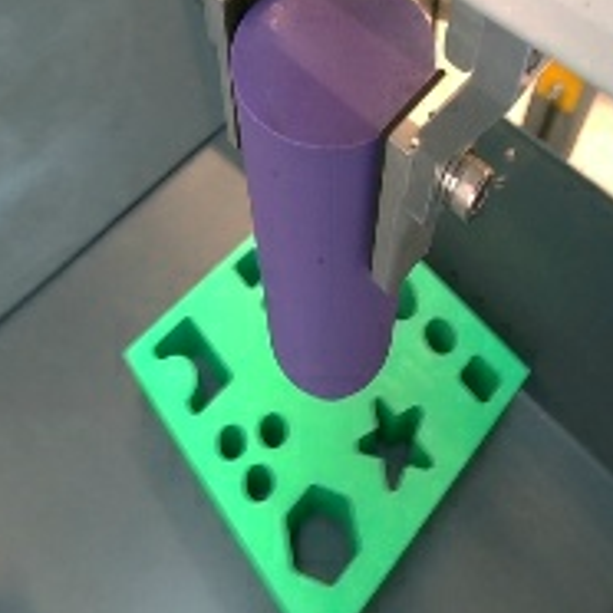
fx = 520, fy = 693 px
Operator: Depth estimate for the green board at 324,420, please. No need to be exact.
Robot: Approx. 39 cm.
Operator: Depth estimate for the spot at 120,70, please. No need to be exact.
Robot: Approx. 54 cm.
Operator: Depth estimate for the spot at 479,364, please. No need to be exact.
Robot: Approx. 42 cm.
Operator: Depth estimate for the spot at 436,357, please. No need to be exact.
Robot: Approx. 42 cm.
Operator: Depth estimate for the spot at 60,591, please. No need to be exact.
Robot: Approx. 38 cm.
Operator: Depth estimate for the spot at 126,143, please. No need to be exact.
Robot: Approx. 54 cm.
